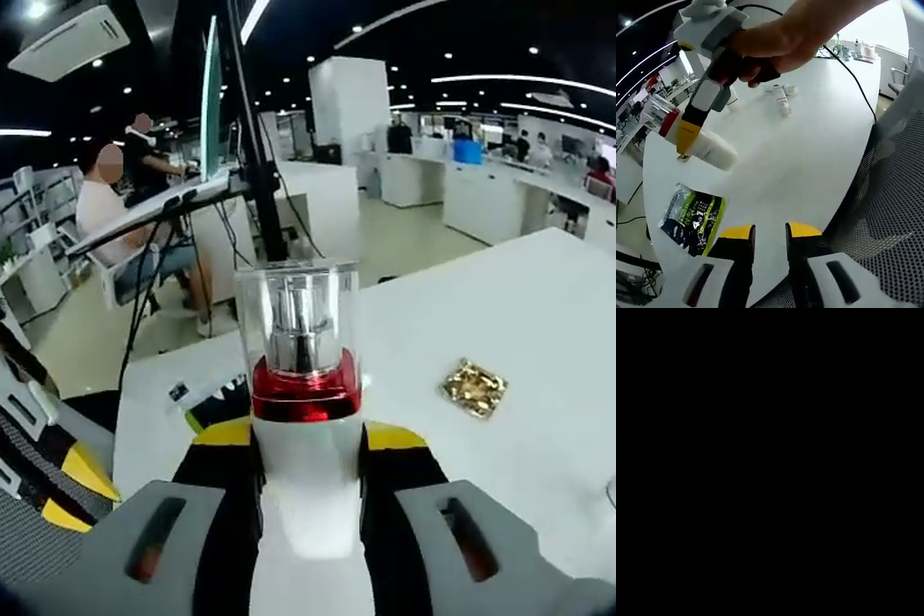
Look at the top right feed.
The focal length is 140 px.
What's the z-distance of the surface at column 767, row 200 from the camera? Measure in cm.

18.8 cm

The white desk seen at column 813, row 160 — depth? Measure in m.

0.214 m

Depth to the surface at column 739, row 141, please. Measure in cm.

29.6 cm

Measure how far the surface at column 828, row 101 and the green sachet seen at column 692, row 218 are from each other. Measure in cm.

40.8 cm

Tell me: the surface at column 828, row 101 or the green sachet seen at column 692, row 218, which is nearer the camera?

the green sachet seen at column 692, row 218

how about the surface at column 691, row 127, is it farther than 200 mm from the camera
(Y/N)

N

